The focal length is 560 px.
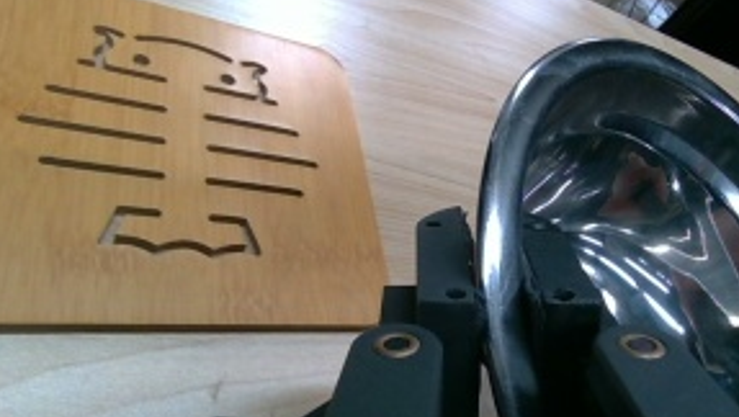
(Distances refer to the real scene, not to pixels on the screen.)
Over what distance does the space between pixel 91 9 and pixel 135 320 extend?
130mm

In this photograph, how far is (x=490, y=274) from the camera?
0.083 m

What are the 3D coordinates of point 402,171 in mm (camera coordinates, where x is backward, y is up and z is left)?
(-251, 17, -16)

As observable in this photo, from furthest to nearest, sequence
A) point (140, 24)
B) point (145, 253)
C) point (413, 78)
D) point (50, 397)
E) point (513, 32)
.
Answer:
1. point (513, 32)
2. point (413, 78)
3. point (140, 24)
4. point (145, 253)
5. point (50, 397)

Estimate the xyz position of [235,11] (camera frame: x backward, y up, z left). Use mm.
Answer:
(-268, 90, 60)

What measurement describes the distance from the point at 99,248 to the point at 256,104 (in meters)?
0.087

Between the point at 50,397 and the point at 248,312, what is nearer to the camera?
the point at 50,397

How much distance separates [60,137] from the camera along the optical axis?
0.613 ft

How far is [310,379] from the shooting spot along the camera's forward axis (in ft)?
0.575

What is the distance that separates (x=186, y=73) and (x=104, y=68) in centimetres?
2.8

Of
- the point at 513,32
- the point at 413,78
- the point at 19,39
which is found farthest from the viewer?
the point at 513,32

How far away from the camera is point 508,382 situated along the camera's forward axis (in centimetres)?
7.4

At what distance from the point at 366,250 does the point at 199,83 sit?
92 mm

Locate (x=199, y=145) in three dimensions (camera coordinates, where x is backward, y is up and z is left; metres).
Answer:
(-0.207, 0.022, 0.059)

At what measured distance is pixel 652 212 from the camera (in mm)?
163

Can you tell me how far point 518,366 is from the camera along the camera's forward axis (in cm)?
7.5

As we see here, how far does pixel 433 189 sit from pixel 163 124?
113 mm

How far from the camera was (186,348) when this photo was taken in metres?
0.166

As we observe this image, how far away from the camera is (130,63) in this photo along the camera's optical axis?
0.713ft

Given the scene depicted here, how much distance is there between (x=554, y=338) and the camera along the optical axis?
7.4 cm

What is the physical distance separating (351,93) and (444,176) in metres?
0.058

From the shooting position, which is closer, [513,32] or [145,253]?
[145,253]

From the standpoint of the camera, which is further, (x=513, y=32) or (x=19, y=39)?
(x=513, y=32)
